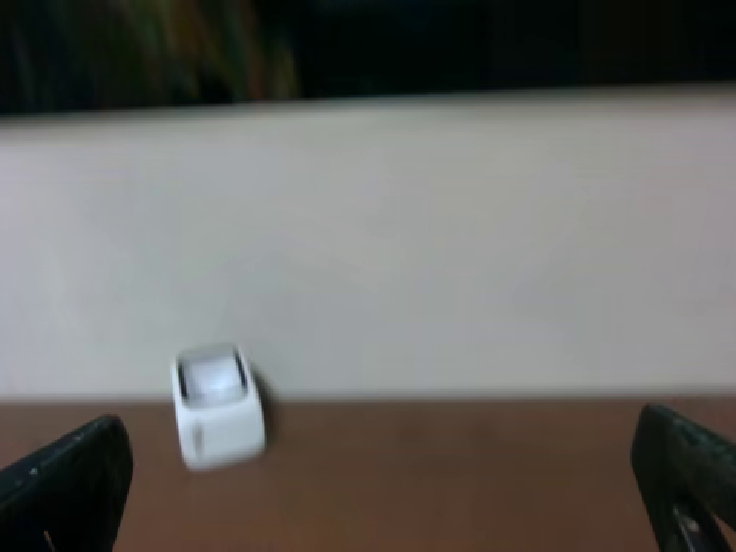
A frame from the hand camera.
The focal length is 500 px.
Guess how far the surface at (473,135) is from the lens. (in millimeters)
589
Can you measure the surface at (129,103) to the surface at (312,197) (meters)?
0.27
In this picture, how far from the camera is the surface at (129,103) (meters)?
0.63
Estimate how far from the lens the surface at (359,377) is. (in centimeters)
67
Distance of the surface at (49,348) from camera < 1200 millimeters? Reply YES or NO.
YES.
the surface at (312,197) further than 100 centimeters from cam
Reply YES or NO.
NO.
